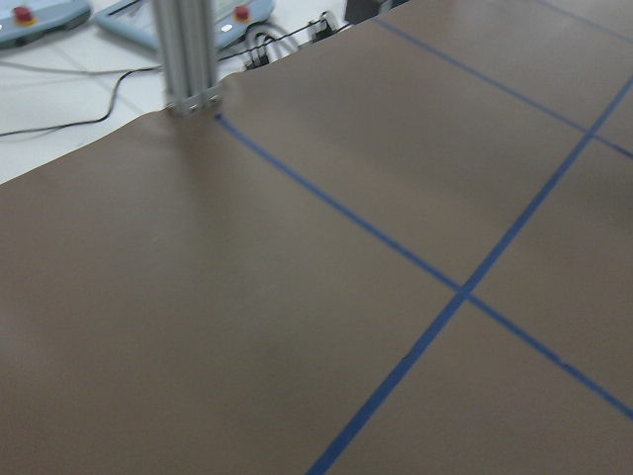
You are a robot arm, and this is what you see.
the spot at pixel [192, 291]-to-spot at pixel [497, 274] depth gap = 6.2 cm
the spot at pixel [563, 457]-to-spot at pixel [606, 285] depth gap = 12.0 cm
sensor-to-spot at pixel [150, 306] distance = 39.6 cm
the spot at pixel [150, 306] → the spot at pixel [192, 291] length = 3.7 cm
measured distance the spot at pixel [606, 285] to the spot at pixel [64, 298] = 52.9 cm
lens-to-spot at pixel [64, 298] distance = 38.9 cm
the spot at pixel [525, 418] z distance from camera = 38.1 cm
